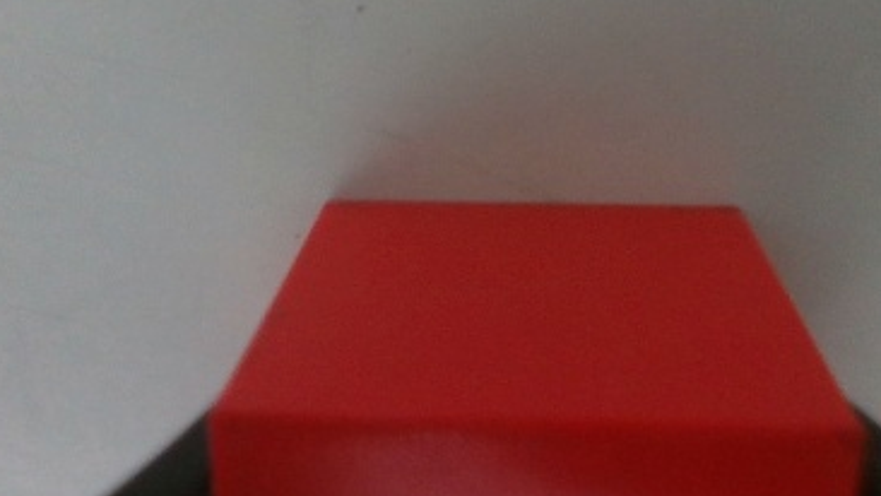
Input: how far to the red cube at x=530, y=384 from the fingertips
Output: 30 mm
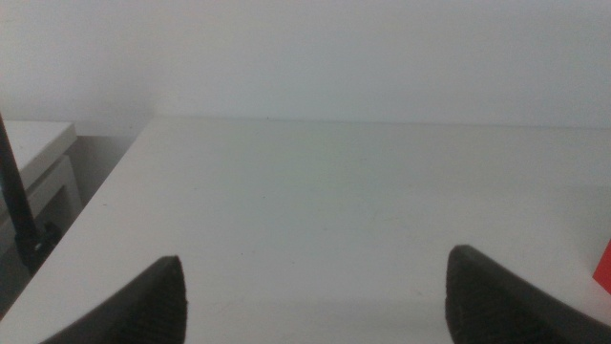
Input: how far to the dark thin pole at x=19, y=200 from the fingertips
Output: 383 mm
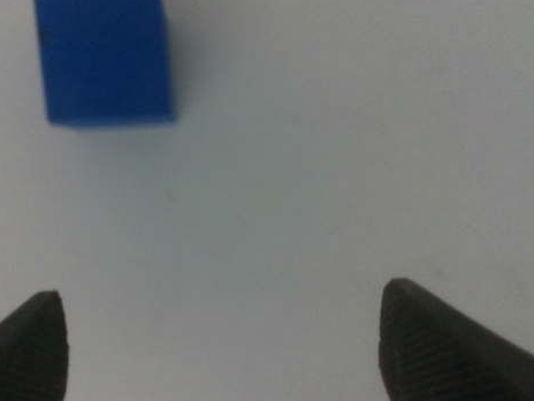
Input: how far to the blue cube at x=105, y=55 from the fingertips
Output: 128 mm
